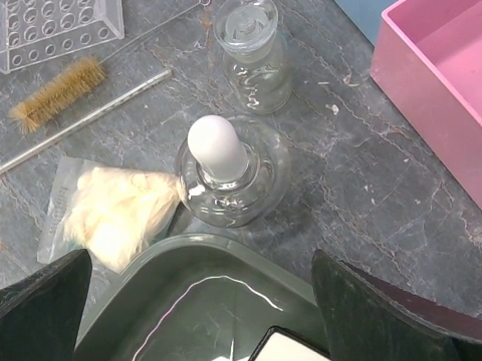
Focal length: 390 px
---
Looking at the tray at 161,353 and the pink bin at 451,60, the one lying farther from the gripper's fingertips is the pink bin.
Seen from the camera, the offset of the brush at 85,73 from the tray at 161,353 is 3in left, 9in up and 2in forward.
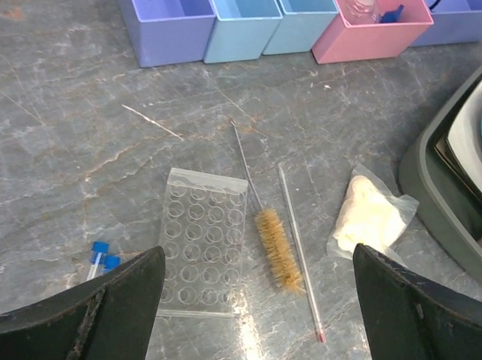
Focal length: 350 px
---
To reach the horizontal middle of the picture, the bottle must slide left.
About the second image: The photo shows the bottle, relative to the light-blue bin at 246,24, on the right.
